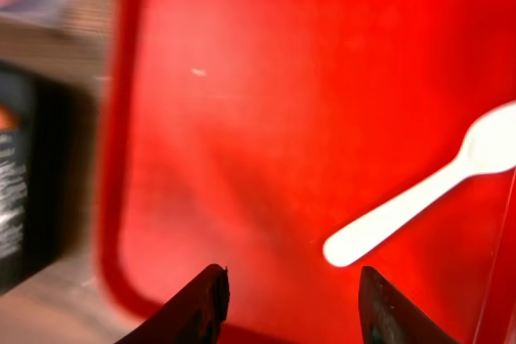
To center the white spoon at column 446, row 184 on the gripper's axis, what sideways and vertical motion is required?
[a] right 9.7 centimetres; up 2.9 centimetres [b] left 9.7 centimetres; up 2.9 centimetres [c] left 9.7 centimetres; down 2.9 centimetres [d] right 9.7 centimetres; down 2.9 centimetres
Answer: [d]
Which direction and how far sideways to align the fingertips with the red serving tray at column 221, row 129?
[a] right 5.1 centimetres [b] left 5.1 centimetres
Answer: [b]
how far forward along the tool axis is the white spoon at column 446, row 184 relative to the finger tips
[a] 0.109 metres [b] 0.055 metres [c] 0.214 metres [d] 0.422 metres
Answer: [a]
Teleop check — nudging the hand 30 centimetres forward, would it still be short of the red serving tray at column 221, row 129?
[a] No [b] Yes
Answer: [a]
